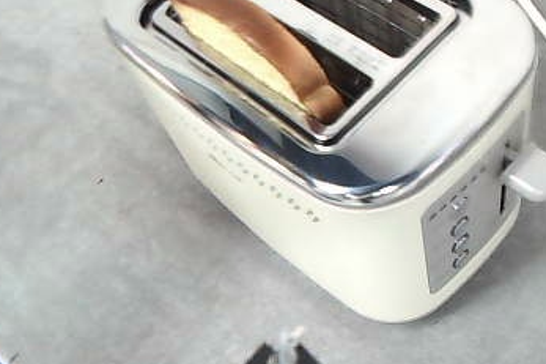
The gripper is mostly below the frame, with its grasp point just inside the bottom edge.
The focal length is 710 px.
Check which is nearer my gripper tips — the toaster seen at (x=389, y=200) or the bread.
(A) the bread
(B) the toaster

B

